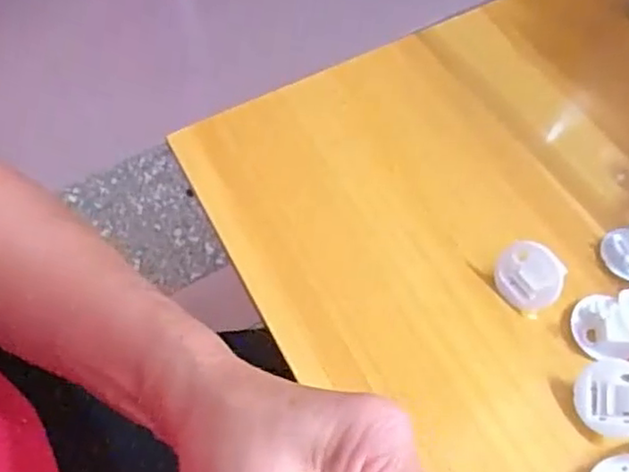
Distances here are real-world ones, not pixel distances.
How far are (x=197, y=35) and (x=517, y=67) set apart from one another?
3.885ft

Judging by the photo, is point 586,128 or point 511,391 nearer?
point 511,391

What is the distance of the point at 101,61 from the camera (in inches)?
63.79

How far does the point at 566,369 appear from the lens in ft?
1.00

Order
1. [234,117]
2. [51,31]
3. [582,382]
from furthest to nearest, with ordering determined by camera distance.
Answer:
[51,31], [234,117], [582,382]

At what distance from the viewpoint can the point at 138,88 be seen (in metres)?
1.64

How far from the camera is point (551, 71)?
405mm

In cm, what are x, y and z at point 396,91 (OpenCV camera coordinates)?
(4.9, -8.6, 39.8)

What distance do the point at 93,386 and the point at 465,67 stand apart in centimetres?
28.7

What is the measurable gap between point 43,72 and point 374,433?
1.71m

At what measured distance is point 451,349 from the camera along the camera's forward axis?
313 millimetres

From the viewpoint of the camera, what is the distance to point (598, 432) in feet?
0.94

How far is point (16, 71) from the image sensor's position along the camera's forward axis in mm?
1709

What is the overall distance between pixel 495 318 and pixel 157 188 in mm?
761

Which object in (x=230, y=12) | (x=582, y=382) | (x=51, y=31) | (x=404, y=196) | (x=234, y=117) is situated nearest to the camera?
(x=582, y=382)

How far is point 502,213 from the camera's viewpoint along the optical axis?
1.158 ft

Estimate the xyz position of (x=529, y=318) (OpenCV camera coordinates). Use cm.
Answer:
(10.4, 4.0, 31.7)

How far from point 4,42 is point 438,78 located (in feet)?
5.20

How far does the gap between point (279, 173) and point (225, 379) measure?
17.2cm

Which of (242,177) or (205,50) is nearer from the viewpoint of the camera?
(242,177)

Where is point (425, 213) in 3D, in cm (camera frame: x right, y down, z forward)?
(6.0, -1.2, 35.3)

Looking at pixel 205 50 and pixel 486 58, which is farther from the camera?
pixel 205 50

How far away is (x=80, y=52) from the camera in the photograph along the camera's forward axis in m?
1.66
